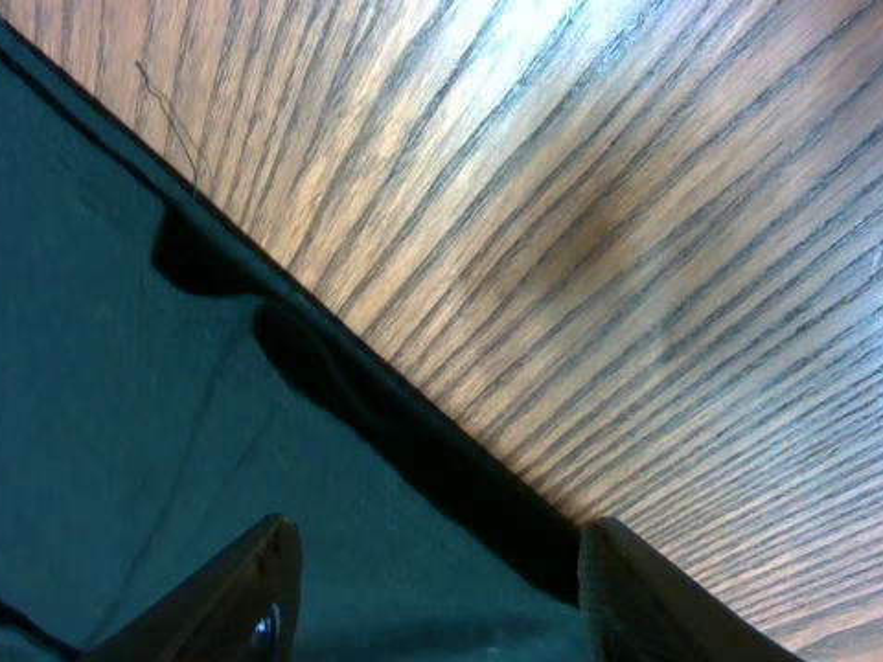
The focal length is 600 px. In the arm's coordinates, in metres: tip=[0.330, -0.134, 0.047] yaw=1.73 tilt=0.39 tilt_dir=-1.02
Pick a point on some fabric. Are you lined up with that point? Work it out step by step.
Fabric: pixel (89, 431)
Spot straight below the gripper: (524, 358)
Offset right in the image ≈ -0.167 m
Offset up in the image ≈ -0.080 m
Image right, in the arm's axes = (cos(yaw), sin(yaw)) = (cos(1.73), sin(1.73)) = (-0.159, 0.987)
Image up, in the arm's axes = (-sin(yaw), cos(yaw)) = (-0.987, -0.159)
Move = offset right × image right + offset up × image up = -0.167 × (-0.159, 0.987) + (-0.080) × (-0.987, -0.159) = (0.106, -0.152) m
Target = tip + move = (0.330, -0.134) + (0.106, -0.152) = (0.436, -0.286) m
Length of the move = √(0.106² + (-0.152)²) = 0.185 m
Lined up (within 0.02 m)? 0.185 ≥ 0.02, so no
